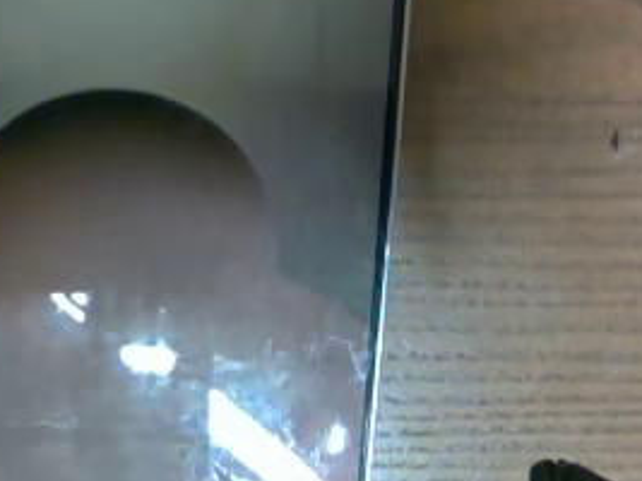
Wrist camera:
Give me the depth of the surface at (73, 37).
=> Approximately 3.7 inches.
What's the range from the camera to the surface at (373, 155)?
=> 4.2 inches from the camera.
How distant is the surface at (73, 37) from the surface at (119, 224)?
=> Somewhere around 1.0 inches.
